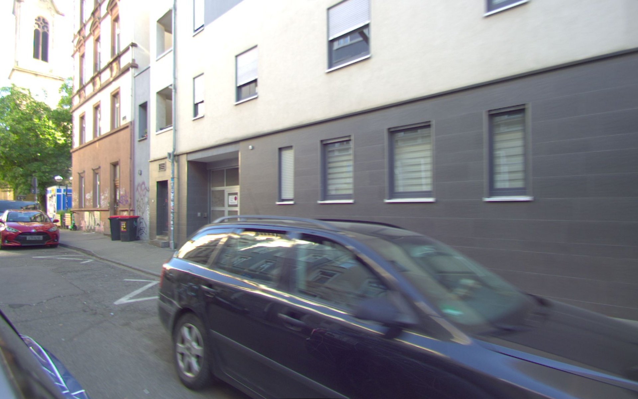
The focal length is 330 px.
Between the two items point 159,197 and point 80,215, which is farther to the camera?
point 80,215

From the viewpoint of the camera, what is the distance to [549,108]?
464cm

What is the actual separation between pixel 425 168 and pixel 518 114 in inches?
65.7

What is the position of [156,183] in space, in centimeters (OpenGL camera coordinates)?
(-628, 57, -1317)

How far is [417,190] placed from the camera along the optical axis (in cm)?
631

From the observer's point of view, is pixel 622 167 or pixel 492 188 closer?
pixel 622 167

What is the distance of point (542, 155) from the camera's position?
184 inches

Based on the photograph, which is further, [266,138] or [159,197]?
[159,197]

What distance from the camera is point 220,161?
11.5 m

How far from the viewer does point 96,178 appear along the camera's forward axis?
18909mm

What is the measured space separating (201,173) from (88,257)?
451 cm

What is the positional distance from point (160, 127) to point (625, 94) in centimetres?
1387

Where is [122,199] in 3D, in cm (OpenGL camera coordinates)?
(-906, -7, -1566)

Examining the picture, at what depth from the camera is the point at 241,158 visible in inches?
422

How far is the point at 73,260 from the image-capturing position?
10080mm

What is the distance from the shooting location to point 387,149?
20.7ft

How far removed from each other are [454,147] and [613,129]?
195 cm

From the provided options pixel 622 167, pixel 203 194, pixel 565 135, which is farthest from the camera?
pixel 203 194

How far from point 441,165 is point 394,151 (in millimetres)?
992

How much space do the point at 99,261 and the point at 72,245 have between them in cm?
463

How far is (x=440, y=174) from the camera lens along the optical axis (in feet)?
18.4

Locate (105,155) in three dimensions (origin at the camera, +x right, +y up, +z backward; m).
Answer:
(-10.90, 2.17, -17.37)

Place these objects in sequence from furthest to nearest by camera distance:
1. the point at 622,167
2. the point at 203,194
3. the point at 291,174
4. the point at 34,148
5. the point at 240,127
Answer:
the point at 34,148, the point at 203,194, the point at 240,127, the point at 291,174, the point at 622,167
